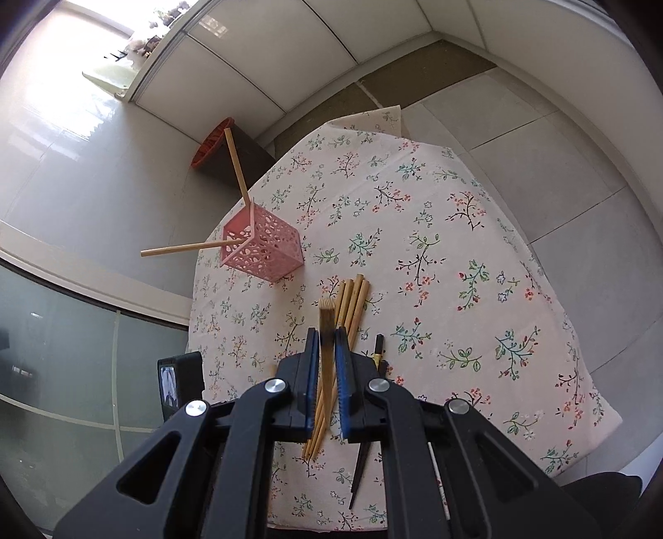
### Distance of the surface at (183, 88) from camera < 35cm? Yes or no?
no

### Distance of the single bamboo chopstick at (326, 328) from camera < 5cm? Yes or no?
no

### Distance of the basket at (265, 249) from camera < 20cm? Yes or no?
no

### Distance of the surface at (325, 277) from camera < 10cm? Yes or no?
no

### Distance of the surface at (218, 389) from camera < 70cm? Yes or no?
yes

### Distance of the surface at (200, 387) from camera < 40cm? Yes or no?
yes

